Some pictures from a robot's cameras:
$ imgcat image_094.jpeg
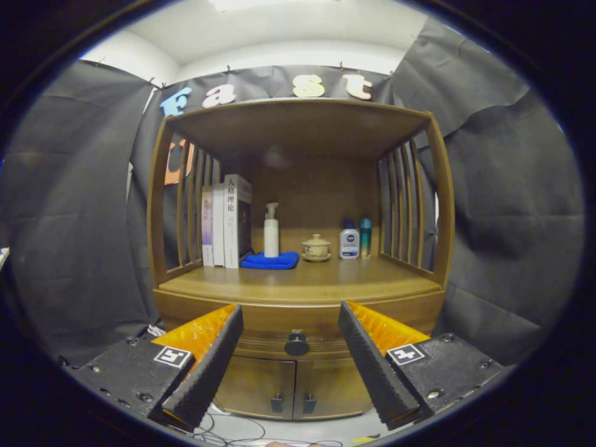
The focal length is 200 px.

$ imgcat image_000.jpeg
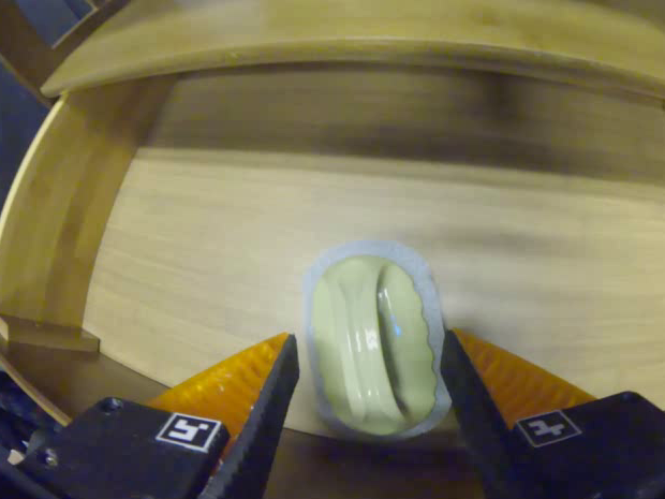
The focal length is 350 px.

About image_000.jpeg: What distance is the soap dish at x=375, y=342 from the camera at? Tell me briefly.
About 14.9 centimeters.
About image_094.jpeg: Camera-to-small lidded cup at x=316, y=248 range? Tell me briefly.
55.7 centimeters.
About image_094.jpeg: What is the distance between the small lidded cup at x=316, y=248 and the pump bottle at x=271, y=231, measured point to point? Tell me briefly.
approx 14.3 centimeters
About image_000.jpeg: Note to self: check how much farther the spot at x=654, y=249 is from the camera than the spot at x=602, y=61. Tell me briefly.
I'd say 7.9 centimeters.
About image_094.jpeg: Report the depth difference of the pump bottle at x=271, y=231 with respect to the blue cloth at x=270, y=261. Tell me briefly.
The pump bottle at x=271, y=231 sits 9.9 centimeters further back.
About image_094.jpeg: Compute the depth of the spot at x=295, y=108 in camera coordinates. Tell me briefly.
Maybe 31.3 centimeters.
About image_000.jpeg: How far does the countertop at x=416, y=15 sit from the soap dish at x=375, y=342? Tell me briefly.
About 16.5 centimeters, straight-line.
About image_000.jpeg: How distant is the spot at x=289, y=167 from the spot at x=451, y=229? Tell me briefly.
Straight line: 12.3 centimeters.
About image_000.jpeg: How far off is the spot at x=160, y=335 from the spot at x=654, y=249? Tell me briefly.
Approximately 35.8 centimeters.
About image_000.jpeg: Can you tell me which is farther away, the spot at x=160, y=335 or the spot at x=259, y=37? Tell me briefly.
The spot at x=160, y=335 is more distant.
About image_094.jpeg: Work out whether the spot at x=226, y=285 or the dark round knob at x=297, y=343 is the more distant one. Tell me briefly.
The spot at x=226, y=285, I'd say.
